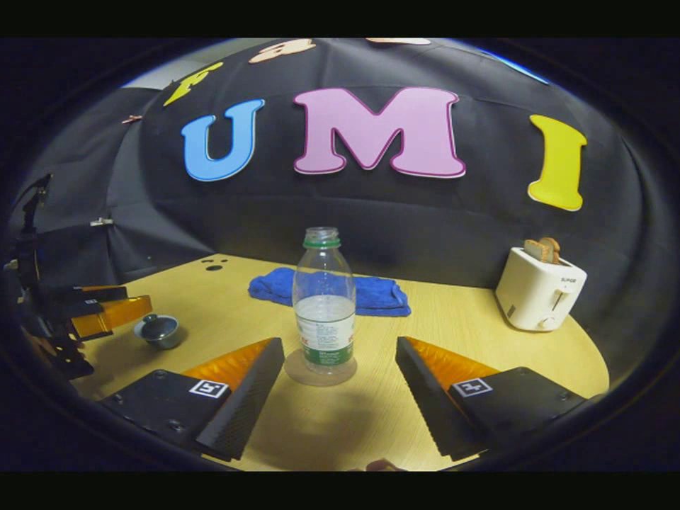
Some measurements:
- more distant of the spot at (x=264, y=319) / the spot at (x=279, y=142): The spot at (x=279, y=142).
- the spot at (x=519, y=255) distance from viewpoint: 377 millimetres.
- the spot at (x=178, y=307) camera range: 404 millimetres.
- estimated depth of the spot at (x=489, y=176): 407 millimetres.
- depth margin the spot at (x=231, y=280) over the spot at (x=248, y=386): 462 millimetres.
